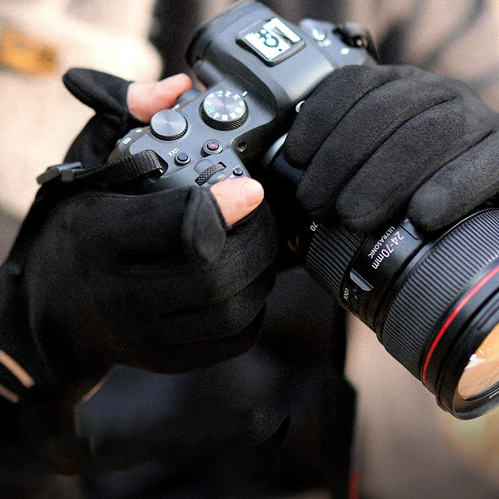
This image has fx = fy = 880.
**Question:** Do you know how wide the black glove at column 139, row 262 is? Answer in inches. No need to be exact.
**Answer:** 4 inches

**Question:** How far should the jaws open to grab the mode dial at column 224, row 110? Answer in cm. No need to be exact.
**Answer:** 2 centimeters

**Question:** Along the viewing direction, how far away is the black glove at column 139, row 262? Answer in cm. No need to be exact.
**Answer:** 35 centimeters

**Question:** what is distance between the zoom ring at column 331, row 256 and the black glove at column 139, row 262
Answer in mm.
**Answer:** 80 millimeters

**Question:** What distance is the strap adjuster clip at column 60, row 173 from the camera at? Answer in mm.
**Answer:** 376 millimeters

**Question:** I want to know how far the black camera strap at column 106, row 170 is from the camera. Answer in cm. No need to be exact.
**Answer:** 36 centimeters

